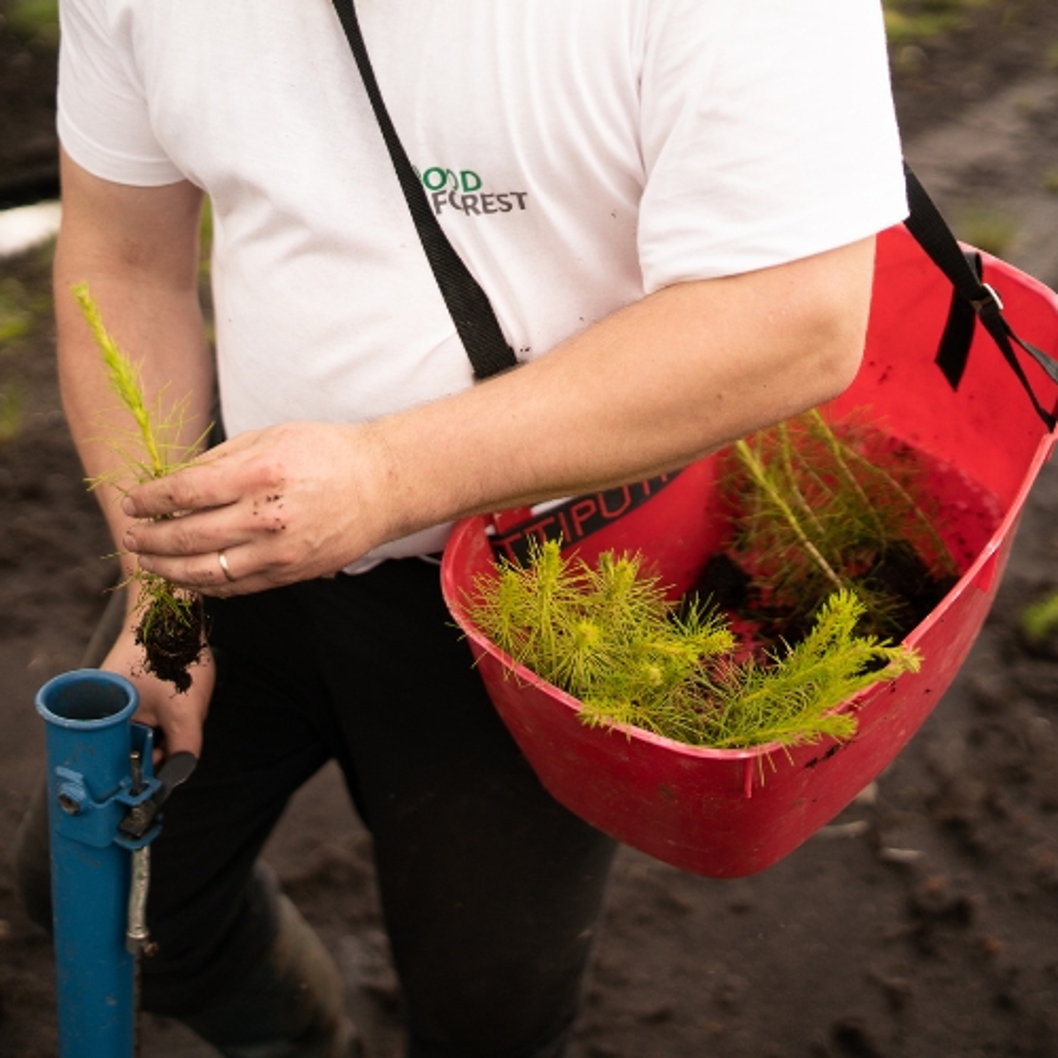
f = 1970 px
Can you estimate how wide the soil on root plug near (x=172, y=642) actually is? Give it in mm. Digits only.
42

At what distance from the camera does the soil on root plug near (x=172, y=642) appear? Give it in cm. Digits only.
121

